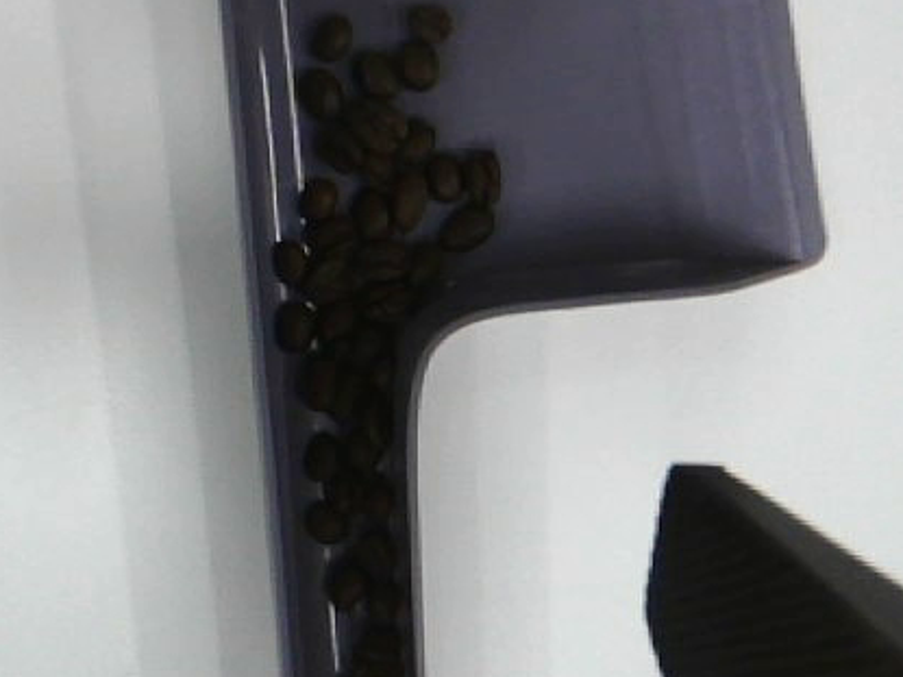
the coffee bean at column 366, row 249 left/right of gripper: right
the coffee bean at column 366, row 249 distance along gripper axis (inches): 4.9
